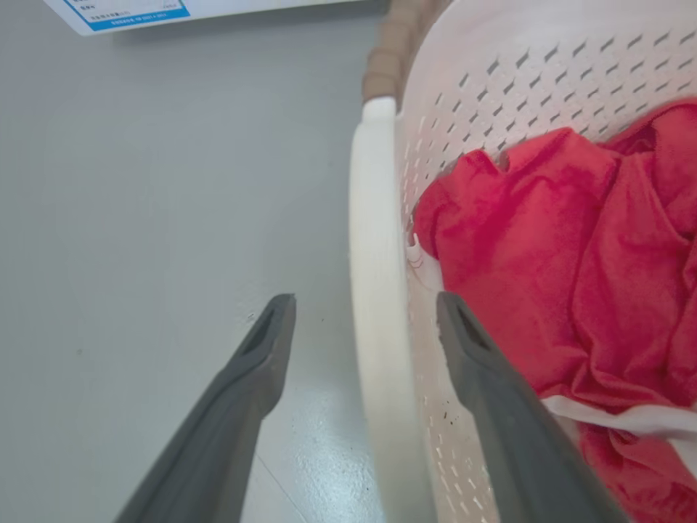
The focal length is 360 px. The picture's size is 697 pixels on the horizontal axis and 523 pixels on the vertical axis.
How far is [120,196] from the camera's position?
0.838 feet

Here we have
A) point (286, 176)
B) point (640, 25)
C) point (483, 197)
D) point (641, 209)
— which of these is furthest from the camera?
point (286, 176)

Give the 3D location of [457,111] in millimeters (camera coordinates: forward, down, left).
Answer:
(156, -68, -49)

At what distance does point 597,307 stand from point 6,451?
0.389 m

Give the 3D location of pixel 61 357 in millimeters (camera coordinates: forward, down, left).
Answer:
(250, 66, 196)

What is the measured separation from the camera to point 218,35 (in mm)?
256

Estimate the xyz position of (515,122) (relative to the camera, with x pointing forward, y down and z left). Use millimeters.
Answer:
(181, -74, -89)

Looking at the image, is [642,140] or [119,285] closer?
[642,140]

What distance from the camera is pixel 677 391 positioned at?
151 millimetres

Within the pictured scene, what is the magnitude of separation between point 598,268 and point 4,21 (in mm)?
467

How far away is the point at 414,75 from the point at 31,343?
0.998 ft

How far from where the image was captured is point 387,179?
0.269 ft

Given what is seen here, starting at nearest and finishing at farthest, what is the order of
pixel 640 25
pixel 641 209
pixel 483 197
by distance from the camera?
pixel 640 25 < pixel 641 209 < pixel 483 197

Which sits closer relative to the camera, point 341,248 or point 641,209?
point 641,209

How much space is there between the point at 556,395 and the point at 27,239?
0.362 metres

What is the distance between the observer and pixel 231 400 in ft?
0.239

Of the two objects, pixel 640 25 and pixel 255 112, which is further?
pixel 255 112

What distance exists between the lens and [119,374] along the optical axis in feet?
0.804

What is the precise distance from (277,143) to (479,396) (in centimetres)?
21.8

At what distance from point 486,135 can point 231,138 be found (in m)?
0.169

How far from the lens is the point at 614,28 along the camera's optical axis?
0.421ft

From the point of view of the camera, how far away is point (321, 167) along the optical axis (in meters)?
0.241

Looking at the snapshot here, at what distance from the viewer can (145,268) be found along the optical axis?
0.818ft
